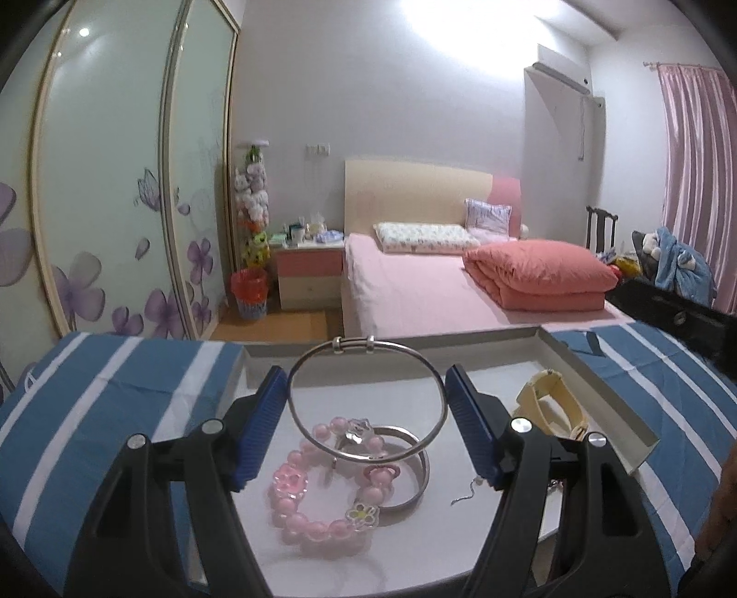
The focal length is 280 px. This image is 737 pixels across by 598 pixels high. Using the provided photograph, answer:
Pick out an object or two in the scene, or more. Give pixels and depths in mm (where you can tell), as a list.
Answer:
- red bin [248,294]: 1701 mm
- white tray [608,395]
- sliding wardrobe [115,184]
- pink bed [438,285]: 1285 mm
- folded coral quilt [539,271]: 1001 mm
- nightstand [308,271]: 1817 mm

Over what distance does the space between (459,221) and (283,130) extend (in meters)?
1.49

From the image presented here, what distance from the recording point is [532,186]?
2.09 m

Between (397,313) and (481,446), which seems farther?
(397,313)

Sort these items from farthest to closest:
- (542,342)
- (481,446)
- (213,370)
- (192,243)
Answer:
1. (192,243)
2. (542,342)
3. (213,370)
4. (481,446)

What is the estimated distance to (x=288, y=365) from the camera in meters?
0.24

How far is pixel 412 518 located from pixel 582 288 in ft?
4.26

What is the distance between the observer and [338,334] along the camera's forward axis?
1681 mm

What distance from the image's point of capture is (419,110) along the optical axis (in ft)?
5.81

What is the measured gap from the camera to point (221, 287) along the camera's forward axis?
71.31 inches

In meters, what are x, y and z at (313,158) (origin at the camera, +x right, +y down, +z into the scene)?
(-0.390, -1.025, 1.841)

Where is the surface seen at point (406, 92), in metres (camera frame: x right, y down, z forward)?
(0.287, -1.568, 1.699)

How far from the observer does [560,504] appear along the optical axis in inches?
4.76

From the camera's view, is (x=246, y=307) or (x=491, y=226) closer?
(x=246, y=307)

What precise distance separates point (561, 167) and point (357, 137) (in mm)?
1962

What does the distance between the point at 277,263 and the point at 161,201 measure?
34.75 inches

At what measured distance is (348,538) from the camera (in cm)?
11.8

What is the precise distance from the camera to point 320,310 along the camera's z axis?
193.9 centimetres
